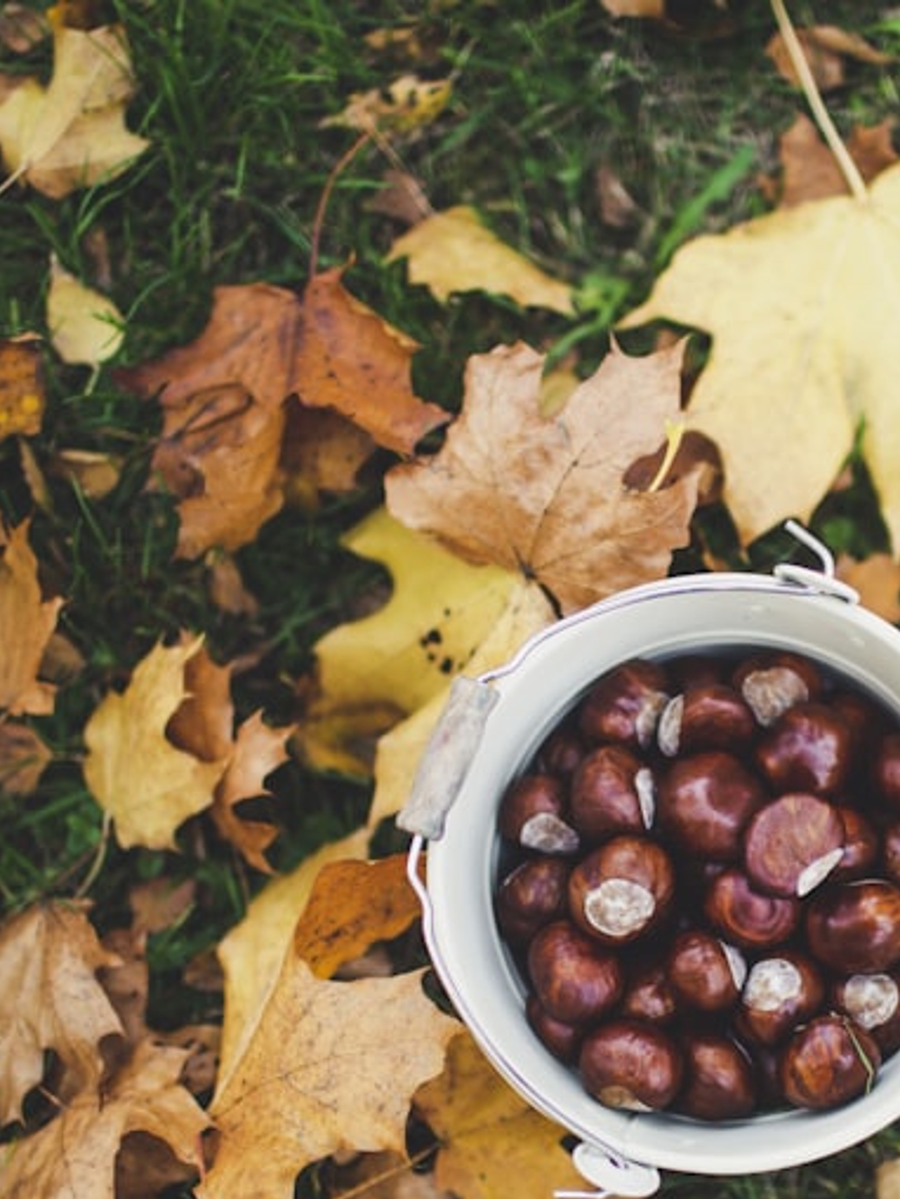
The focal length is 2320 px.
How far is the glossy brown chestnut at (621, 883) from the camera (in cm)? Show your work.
Opposite edges: (620, 836), (620, 945)
True size ~ 3.1 cm
Apparent size = 945 - 836 = 109 px
Depth = focal length * true size / apparent size = 2320 * 3.1 / 109 = 66.0 cm
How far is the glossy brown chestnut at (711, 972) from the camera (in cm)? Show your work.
Opposite edges: (706, 932), (706, 1014)
True size ~ 2.3 cm
Apparent size = 1014 - 932 = 82 px
Depth = focal length * true size / apparent size = 2320 * 2.3 / 82 = 65.1 cm
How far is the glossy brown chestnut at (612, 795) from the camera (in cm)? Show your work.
Opposite edges: (599, 746), (599, 844)
True size ~ 2.8 cm
Apparent size = 844 - 746 = 98 px
Depth = focal length * true size / apparent size = 2320 * 2.8 / 98 = 66.3 cm
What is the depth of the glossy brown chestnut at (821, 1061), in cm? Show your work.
Opposite edges: (777, 1061), (879, 1061)
True size ~ 2.8 cm
Apparent size = 879 - 777 = 102 px
Depth = focal length * true size / apparent size = 2320 * 2.8 / 102 = 63.7 cm
